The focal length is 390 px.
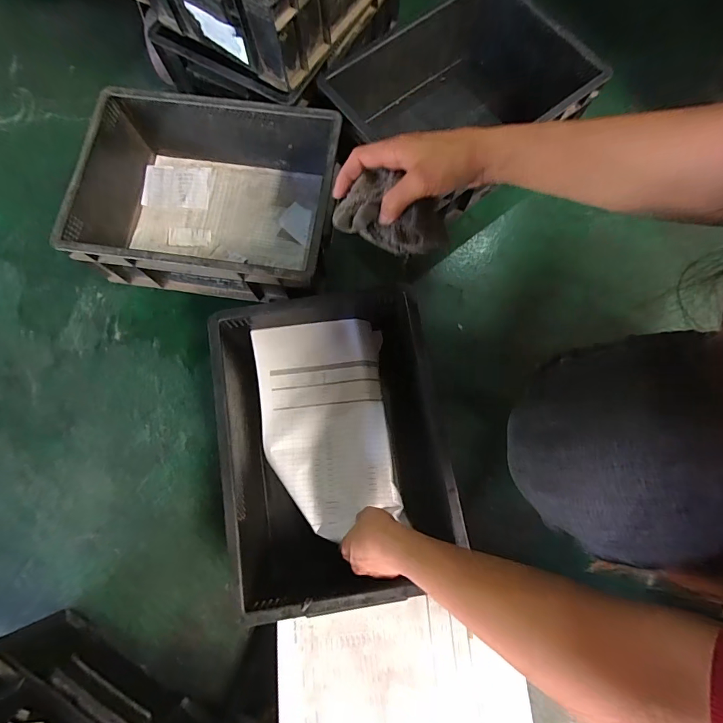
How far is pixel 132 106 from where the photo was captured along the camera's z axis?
55.5 centimetres

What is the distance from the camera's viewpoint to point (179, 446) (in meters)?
0.545

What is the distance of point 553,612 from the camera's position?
245 mm

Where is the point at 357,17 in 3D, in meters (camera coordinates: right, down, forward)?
(-0.006, -0.495, 0.569)

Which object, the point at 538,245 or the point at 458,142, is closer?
the point at 458,142

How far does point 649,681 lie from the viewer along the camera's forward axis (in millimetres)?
196

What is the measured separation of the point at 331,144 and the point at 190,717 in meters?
0.720

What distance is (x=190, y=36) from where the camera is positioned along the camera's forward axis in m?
0.556

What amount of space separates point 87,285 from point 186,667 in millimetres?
546

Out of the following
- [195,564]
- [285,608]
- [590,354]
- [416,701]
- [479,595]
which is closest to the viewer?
[590,354]

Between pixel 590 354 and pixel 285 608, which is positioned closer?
pixel 590 354

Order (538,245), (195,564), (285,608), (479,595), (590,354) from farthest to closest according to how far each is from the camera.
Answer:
(538,245) → (195,564) → (285,608) → (479,595) → (590,354)

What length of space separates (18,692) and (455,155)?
0.627 m

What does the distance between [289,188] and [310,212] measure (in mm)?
54

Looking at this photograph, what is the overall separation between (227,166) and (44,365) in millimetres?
408

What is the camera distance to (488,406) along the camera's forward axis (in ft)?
1.814

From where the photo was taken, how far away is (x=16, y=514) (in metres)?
0.527

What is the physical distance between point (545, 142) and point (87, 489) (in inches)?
25.94

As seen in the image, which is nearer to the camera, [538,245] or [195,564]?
[195,564]

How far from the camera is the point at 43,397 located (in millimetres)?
564

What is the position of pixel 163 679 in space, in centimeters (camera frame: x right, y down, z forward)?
(-23.8, 38.4, 47.6)

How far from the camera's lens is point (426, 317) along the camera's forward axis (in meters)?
0.587

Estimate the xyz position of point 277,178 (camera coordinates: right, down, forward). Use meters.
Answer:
(-0.135, -0.293, 0.631)
